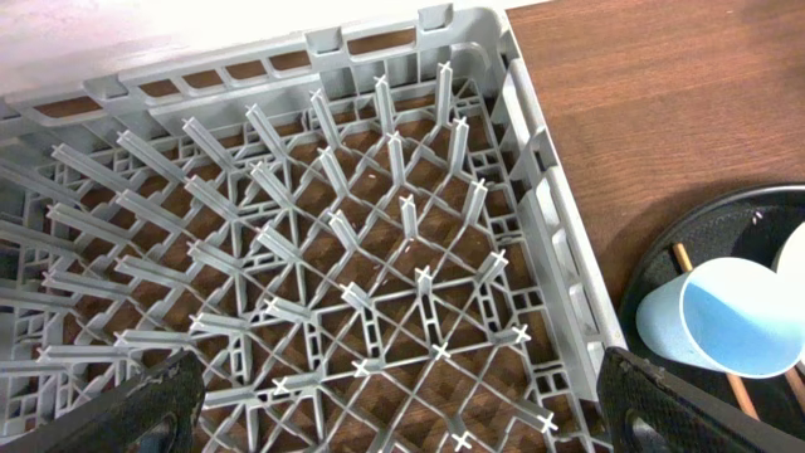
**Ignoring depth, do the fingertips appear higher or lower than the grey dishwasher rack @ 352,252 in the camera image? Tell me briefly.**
The fingertips are lower in the camera image.

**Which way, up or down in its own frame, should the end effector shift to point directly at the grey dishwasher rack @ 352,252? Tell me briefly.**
Move down.

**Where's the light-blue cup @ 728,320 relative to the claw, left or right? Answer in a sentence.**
To bring the tool in line with the light-blue cup @ 728,320, nudge it right.

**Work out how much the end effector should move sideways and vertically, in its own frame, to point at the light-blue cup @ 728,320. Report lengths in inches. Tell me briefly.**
Move 9.6 inches to the right and 4.9 inches down.

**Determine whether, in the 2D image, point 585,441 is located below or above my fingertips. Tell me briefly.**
Point 585,441 appears below the fingertips in the 2D image.

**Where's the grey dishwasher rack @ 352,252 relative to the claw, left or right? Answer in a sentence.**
To bring the tool in line with the grey dishwasher rack @ 352,252, nudge it left.

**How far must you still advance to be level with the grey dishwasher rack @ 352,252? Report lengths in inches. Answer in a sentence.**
Along the tool axis, the grey dishwasher rack @ 352,252 sits beyond the tool tip by 9.9 inches.

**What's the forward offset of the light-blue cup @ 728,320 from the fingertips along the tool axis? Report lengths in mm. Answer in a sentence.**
Projected onto the approach axis, the distance from the fingertips to the light-blue cup @ 728,320 comes to 172 millimeters.

